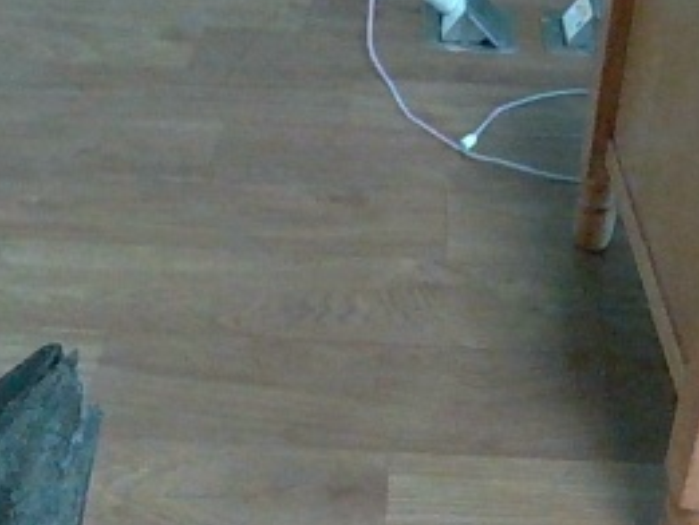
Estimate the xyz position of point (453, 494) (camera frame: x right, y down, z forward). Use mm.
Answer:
(76, 166, 784)

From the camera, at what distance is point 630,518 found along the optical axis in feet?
2.50

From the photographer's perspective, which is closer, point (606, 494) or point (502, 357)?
point (606, 494)

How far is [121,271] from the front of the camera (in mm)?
993

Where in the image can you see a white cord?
(403, 105)

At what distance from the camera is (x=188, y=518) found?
77.4 cm

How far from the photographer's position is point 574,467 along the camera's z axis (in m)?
0.80

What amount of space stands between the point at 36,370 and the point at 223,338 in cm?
83.5

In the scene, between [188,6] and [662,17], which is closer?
[662,17]

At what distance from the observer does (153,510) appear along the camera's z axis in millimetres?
781

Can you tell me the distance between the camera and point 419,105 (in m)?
1.23

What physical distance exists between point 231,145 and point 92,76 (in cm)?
24.3

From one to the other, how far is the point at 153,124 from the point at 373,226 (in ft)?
1.01

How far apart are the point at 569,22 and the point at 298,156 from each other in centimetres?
46.9

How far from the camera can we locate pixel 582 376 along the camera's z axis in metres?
0.88

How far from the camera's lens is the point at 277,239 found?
103.0 cm

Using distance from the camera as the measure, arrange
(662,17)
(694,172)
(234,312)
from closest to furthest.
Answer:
(694,172), (662,17), (234,312)

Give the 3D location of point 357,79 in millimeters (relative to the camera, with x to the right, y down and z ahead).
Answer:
(11, -222, 1281)
